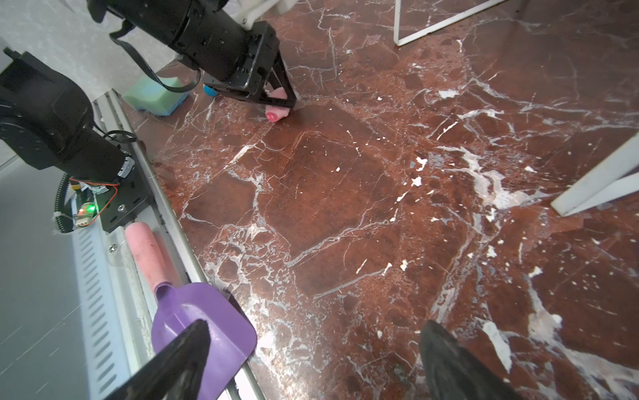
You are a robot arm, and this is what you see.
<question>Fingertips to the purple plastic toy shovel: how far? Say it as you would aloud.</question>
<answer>Fifteen centimetres</answer>
